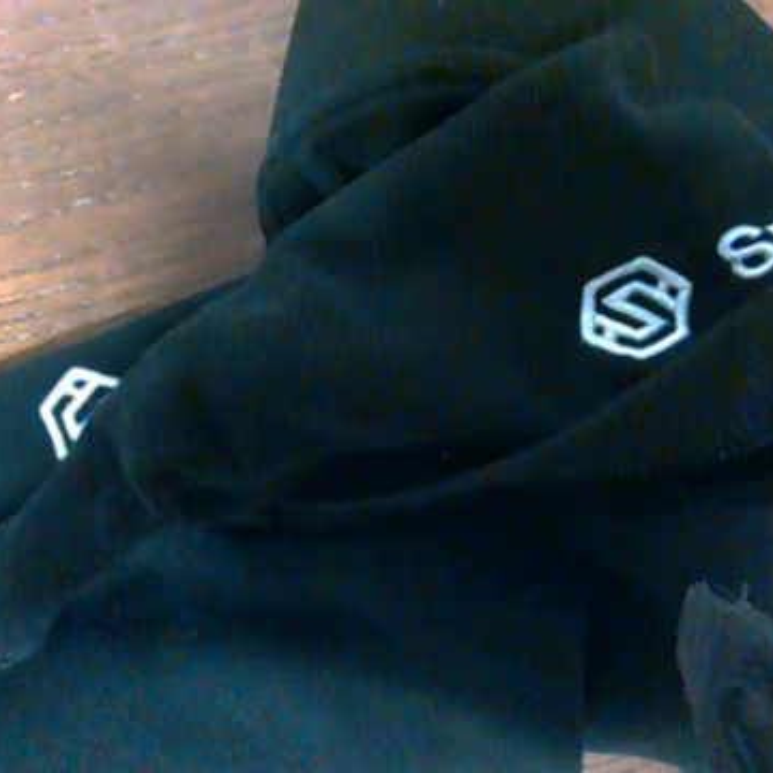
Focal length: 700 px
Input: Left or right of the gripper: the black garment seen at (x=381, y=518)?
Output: Right.
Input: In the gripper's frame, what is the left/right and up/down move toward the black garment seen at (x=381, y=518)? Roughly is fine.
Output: 1 cm right, 2 cm down.
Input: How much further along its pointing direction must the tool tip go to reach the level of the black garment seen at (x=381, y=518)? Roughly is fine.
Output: 6 cm.
